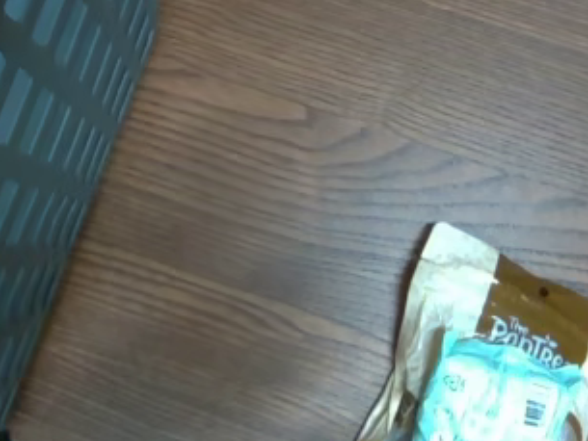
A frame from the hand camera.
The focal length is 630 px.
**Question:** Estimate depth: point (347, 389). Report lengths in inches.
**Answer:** approximately 15.3 inches

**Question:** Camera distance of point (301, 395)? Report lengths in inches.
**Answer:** approximately 15.3 inches

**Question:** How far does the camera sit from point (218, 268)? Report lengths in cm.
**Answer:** approximately 39.4 centimetres

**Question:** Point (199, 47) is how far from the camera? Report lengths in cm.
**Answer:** approximately 40.5 centimetres

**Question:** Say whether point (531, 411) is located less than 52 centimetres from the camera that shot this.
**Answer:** yep

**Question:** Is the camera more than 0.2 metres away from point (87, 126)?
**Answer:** yep

